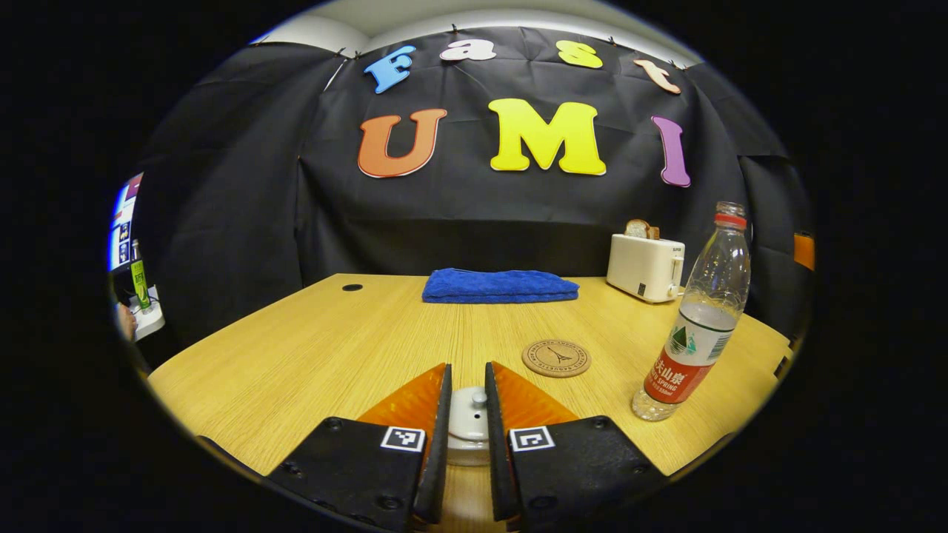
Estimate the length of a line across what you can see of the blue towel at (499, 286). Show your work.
Real span: about 32.4 cm
Endpoints: (426, 285), (578, 288)
Apparent span = sqrt((578 - 426)^2 + (288 - 285)^2) = 152 px
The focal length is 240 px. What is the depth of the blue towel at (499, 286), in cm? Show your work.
Distance from the camera = focal length * real span / apparent span = 240 * 32.4 / 152 = 51.2 cm
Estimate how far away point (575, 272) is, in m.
0.642
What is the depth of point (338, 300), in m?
0.448
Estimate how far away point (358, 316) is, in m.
0.376
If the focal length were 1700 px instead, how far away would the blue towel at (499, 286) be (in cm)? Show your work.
Distance from the camera = focal length * real span / apparent span = 1700 * 32.4 / 152 = 362.4 cm
